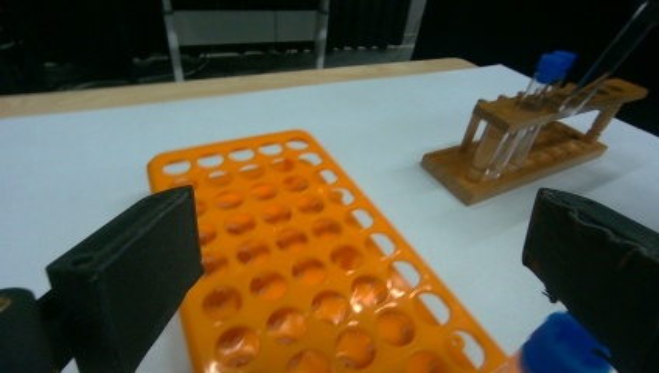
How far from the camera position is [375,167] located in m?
0.337

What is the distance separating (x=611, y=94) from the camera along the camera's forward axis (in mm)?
336

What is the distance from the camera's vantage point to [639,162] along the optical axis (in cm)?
41.2

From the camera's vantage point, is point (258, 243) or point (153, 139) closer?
point (258, 243)

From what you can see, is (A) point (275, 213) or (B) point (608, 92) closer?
(A) point (275, 213)

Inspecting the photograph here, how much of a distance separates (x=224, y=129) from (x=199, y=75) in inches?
68.79

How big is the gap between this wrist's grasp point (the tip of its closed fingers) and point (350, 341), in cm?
7.1

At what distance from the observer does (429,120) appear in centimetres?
43.1

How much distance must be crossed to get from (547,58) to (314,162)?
0.663ft

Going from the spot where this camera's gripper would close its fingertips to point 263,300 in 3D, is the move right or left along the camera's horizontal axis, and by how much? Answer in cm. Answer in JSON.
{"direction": "left", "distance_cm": 4.1}

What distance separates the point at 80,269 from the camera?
5.4 centimetres

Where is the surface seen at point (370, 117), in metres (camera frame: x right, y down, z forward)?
(0.051, -0.086, 0.417)

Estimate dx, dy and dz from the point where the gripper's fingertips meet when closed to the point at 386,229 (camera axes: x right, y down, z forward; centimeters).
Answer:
(2.4, 1.8, 9.0)

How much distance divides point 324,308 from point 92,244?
0.118m

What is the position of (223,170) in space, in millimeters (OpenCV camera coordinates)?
(-73, -12, 231)

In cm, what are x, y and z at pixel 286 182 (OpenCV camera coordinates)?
(-2.9, -0.3, 23.0)

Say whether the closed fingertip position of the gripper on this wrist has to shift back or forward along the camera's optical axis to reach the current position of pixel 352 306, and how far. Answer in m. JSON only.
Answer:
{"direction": "forward", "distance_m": 0.048}

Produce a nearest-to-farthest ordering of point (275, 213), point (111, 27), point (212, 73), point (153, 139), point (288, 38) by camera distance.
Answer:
point (275, 213)
point (153, 139)
point (111, 27)
point (288, 38)
point (212, 73)

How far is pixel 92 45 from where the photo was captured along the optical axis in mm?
1467

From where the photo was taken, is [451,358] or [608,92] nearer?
[451,358]

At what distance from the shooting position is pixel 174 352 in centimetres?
18.2

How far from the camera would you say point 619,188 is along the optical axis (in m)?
0.360

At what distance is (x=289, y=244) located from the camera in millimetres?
188

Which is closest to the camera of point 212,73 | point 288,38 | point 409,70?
point 409,70

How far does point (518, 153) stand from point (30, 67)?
6.299ft

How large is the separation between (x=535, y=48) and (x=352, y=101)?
96.2 centimetres

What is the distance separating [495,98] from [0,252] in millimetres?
581
